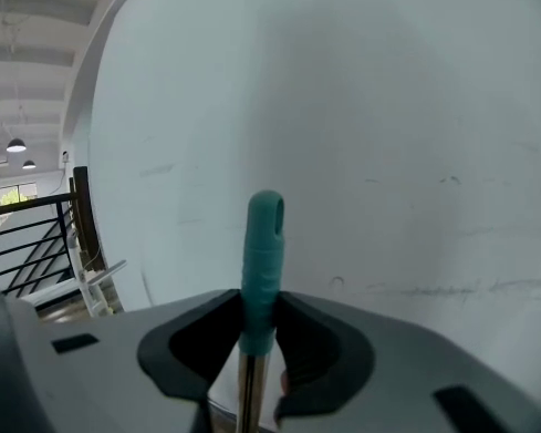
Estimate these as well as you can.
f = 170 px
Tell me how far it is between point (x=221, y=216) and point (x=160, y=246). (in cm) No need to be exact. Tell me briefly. distance from point (x=221, y=216) to point (x=160, y=246) is roughly 21 cm
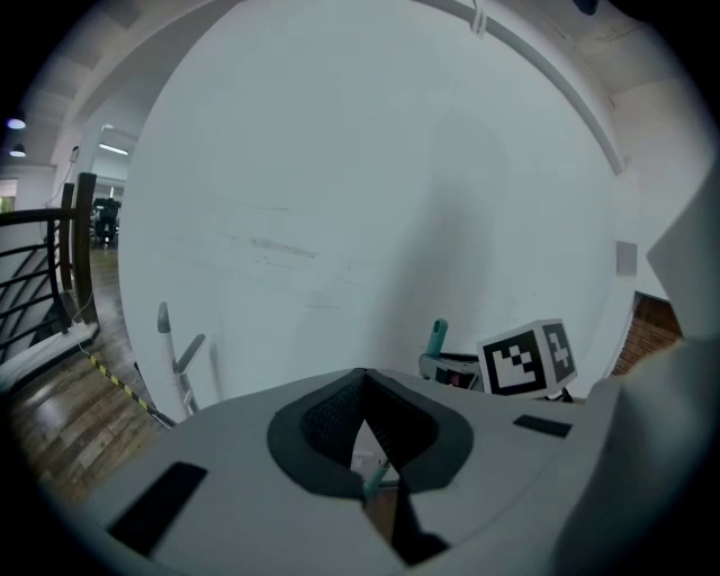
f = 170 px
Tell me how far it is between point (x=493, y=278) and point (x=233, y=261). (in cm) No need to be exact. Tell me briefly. distance from point (x=493, y=278) to point (x=233, y=261) is roughly 58 cm
